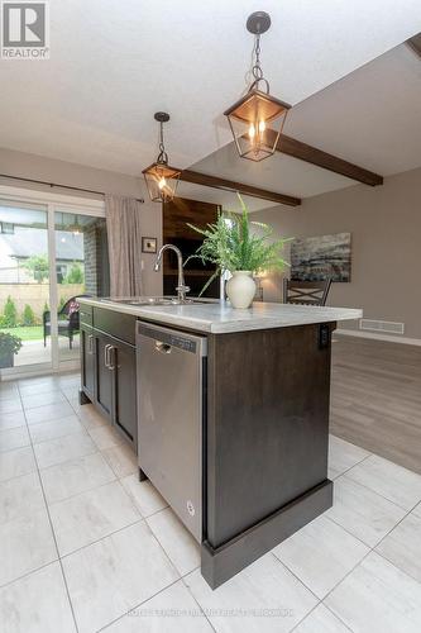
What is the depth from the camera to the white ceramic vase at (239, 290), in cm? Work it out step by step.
Edge pixels: (241, 270), (241, 309)
Real span parallel to the image plane ≈ 18.5 cm
Span in pixels = 309 − 270 = 39 px
Focal length ≈ 300 px
Distance = focal length × real span / span in pixels = 300 × 18.5 / 39 = 142.3 cm
